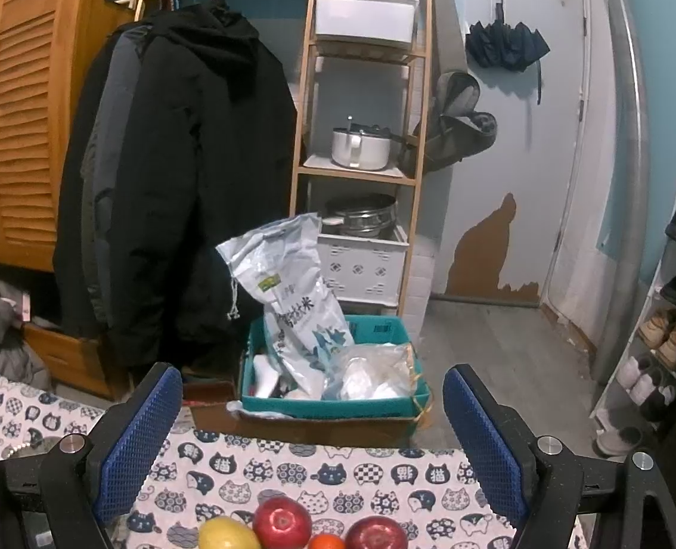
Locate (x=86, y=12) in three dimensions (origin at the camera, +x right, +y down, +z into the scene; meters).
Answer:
(-0.544, -0.586, 0.512)

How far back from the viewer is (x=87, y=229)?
1.992 feet

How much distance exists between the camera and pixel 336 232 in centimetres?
93.3

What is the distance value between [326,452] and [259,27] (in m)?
1.113

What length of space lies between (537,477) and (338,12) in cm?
82.4

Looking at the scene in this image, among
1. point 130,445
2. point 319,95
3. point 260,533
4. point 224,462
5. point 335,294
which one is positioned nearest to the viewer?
point 130,445

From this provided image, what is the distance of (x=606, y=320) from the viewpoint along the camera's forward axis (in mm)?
1229

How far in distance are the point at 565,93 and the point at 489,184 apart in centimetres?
63.4

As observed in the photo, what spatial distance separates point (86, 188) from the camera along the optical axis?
0.586m

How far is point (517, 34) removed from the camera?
113.3 centimetres

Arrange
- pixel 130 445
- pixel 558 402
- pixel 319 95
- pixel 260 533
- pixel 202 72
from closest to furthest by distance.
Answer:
pixel 130 445
pixel 260 533
pixel 202 72
pixel 319 95
pixel 558 402

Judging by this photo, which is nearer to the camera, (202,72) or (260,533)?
(260,533)

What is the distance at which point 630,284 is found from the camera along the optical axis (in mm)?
1108

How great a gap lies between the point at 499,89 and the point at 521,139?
253 millimetres

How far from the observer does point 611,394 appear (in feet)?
3.220

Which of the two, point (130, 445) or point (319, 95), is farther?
point (319, 95)

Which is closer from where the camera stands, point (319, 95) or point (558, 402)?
point (319, 95)

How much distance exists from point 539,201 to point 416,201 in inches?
44.66

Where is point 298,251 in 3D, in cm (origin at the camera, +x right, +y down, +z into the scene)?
(-7.9, -4.5, 72.8)

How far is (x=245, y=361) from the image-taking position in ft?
2.261

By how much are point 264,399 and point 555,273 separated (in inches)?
66.94

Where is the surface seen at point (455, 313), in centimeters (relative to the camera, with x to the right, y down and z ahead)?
(56.6, 18.8, 169.8)

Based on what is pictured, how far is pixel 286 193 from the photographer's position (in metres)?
0.853
